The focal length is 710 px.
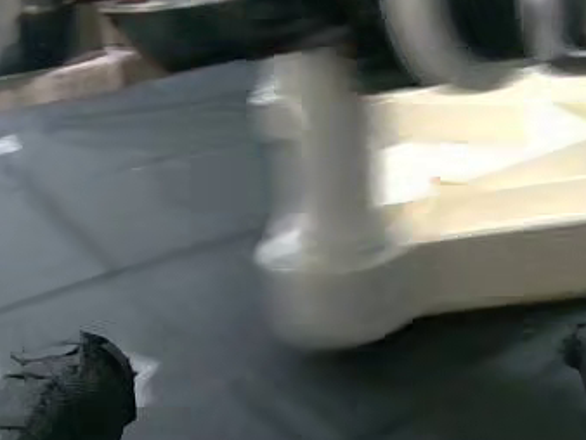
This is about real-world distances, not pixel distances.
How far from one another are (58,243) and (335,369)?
21.6 cm

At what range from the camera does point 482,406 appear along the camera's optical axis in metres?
0.23

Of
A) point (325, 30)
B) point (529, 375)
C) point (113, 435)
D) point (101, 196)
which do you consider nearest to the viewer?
point (113, 435)

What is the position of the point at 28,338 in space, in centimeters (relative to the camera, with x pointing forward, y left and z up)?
(30.4, 11.6, -5.2)

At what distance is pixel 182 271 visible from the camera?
1.173 feet

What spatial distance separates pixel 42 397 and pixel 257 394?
0.18 meters

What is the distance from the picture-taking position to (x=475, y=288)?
0.903ft

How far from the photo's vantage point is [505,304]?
0.939 ft

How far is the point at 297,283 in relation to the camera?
253mm

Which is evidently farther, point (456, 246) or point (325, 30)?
point (456, 246)

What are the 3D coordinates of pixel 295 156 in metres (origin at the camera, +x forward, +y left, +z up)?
(0.243, -0.001, 0.021)

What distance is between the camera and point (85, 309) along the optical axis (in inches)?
12.86

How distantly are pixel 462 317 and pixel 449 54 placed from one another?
0.13 metres

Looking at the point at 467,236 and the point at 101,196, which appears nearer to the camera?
the point at 467,236

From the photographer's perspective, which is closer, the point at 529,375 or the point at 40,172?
the point at 529,375

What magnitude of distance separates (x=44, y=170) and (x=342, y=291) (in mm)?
372

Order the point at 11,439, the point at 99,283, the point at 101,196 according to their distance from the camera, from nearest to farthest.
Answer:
the point at 11,439 < the point at 99,283 < the point at 101,196

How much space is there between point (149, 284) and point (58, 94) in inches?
37.80

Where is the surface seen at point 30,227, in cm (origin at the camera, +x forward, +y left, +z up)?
(43.7, 16.3, -0.6)

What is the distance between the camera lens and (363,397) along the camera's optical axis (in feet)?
0.80

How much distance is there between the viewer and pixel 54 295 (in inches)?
13.53

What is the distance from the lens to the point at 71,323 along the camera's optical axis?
0.32 meters

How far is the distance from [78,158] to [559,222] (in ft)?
1.37
